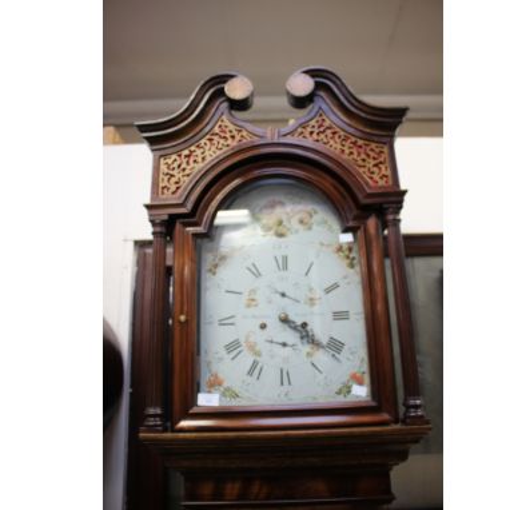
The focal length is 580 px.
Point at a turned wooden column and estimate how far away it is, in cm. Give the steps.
Location: (405, 321)
Opposite edges: (391, 206), (415, 422)
Span in the image = sqrt((415 - 391)^2 + (422 - 206)^2) = 217 px
Real span ≈ 43.0 cm
Distance from the camera = focal length * real span / span in the image = 580 * 43.0 / 217 = 114.9 cm
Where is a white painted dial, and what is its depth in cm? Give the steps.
Location: (282, 302)
Opposite edges: (271, 184), (290, 401)
Span in the image = sqrt((290 - 271)^2 + (401 - 184)^2) = 218 px
Real span ≈ 45.2 cm
Distance from the camera = focal length * real span / span in the image = 580 * 45.2 / 218 = 120.3 cm
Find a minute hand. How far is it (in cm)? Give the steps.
Location: (305, 334)
Opposite edges: (279, 315), (339, 359)
Span in the image = sqrt((339 - 279)^2 + (359 - 315)^2) = 74 px
Real span ≈ 15.3 cm
Distance from the camera = focal length * real span / span in the image = 580 * 15.3 / 74 = 119.9 cm
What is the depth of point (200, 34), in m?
1.673
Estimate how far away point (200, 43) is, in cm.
170.0
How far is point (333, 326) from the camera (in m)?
1.188
